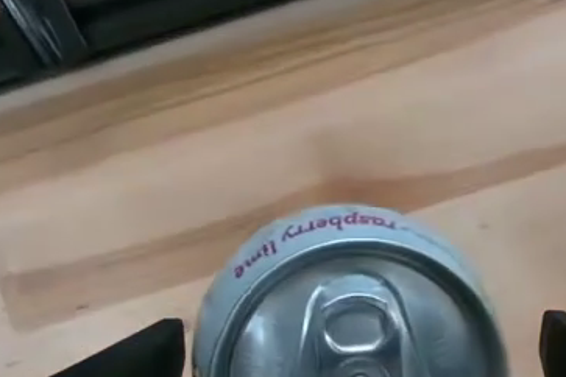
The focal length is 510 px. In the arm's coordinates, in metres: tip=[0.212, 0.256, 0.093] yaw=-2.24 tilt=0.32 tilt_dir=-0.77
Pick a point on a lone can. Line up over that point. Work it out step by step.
Lone can: pixel (348, 374)
Going straight down, the gripper lands at: (350, 342)
Offset right in the picture ~ -0.001 m
Offset up in the picture ~ -0.005 m
Picture right, in the arm's axes = (cos(yaw), sin(yaw)) = (cos(-2.24), sin(-2.24)) = (-0.620, -0.784)
Picture up, in the arm's axes = (-sin(yaw), cos(yaw)) = (0.784, -0.620)
Move = offset right * picture right + offset up * picture up = -0.001 * (-0.620, -0.784) + (-0.005) * (0.784, -0.620) = (-0.003, 0.004) m
New position = tip + move = (0.212, 0.256) + (-0.003, 0.004) = (0.209, 0.260) m
Distance to move = sqrt((-0.003)**2 + 0.004**2) = 0.005 m
Lined up to begin with (within 0.02 m)? 0.005 < 0.02, so yes
